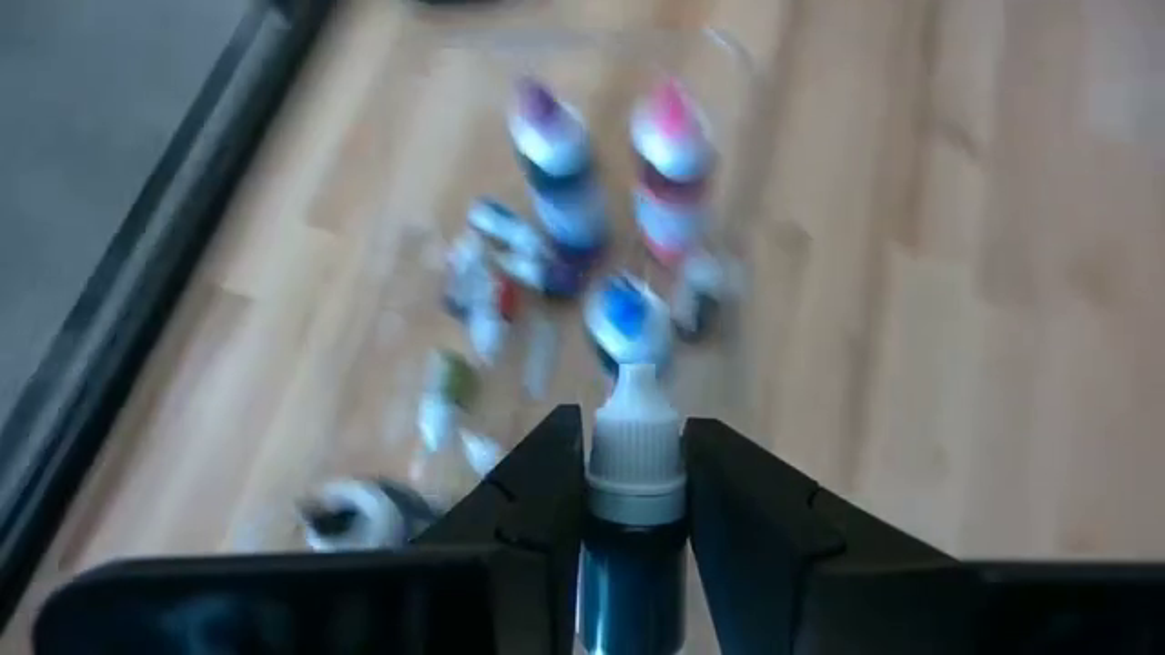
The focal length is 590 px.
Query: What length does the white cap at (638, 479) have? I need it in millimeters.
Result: 25 millimeters
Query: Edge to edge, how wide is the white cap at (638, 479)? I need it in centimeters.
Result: 1.4 centimeters
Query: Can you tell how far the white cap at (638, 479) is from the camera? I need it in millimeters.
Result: 90 millimeters
